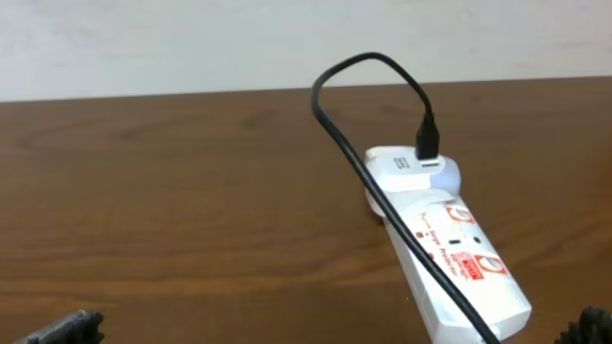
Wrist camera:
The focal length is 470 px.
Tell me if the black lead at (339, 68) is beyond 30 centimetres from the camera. yes
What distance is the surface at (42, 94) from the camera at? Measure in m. 0.597 metres
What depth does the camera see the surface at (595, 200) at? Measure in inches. 15.8 inches
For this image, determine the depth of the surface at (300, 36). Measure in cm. 59.1 centimetres
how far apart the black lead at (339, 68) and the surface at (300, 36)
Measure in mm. 62 millimetres
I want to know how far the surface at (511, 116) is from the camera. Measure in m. 0.537 metres
